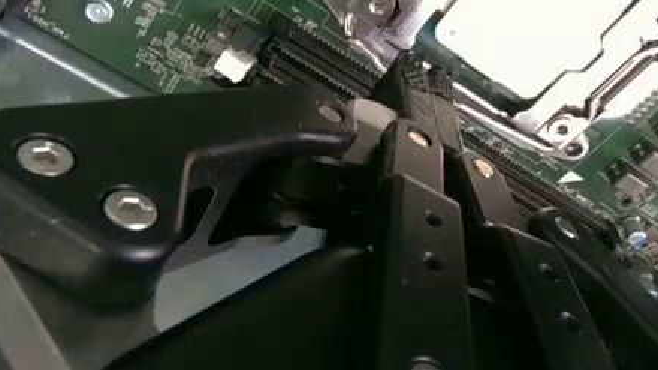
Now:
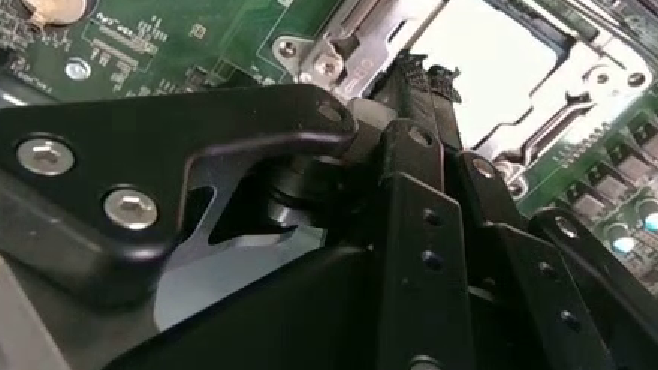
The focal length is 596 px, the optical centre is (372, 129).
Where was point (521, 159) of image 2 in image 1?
[585, 113]
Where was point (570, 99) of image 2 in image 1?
[644, 43]
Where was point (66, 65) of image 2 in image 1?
[86, 6]
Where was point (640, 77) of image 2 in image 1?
out of view
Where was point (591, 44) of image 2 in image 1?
out of view
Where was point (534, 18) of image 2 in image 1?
out of view
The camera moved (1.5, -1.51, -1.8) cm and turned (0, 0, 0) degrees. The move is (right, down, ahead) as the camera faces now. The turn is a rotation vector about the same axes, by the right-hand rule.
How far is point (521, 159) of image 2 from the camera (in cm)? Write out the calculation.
Match in image 1: (585, 113)
Lens distortion: small
Without the rotation = (585, 113) rotated by (0, 0, 0) degrees = (585, 113)
Parallax in x = 585 - 521 = 64 px
Pixels from centre = 585 - 372 = 213 px
Depth = (focal length · move right - pixels from centre · move ahead) / parallax = (596 · 1.5 - 213 · (-1.8)) / 64 = (894 - (-383.4)) / 64 = 1277.4 / 64 = 20.0 cm
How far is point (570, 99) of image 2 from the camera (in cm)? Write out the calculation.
Match in image 1: (644, 43)
Lens distortion: small
Without the rotation = (644, 43) rotated by (0, 0, 0) degrees = (644, 43)
Parallax in x = 644 - 570 = 74 px
Pixels from centre = 644 - 372 = 272 px
Depth = (focal length · move right - pixels from centre · move ahead) / parallax = (596 · 1.5 - 272 · (-1.8)) / 74 = (894 - (-489.6)) / 74 = 1383.6 / 74 = 18.7 cm
